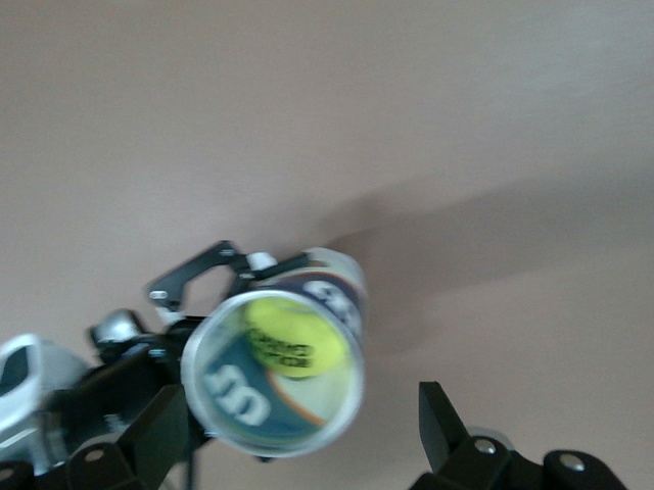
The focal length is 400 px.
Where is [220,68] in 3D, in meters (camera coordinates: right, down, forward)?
(-0.099, -0.160, 0.355)

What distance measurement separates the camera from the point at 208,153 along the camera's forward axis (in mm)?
373

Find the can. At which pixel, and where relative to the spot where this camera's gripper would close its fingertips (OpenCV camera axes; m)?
(230, 393), offset (-0.040, 0.015, 0.038)

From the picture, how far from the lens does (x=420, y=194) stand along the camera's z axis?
13.48 inches

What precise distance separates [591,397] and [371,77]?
33.9 centimetres

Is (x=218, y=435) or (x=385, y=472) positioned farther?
(x=385, y=472)

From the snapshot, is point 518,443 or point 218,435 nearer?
point 218,435

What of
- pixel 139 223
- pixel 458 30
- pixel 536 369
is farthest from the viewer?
pixel 139 223

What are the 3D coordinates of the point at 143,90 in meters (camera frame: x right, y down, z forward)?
(-0.176, -0.148, 0.372)

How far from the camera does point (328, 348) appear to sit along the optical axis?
0.672ft

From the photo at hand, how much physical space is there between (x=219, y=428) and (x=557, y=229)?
0.961 feet

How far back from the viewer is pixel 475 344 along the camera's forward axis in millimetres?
360

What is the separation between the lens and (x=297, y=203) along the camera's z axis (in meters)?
0.37

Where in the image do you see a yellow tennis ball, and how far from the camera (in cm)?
[292,337], 21.0 cm

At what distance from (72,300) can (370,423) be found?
0.36 metres

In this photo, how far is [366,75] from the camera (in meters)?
0.33

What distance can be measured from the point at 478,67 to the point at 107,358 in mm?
338

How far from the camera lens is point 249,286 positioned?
0.812 ft

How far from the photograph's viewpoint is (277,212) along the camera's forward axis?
0.37m
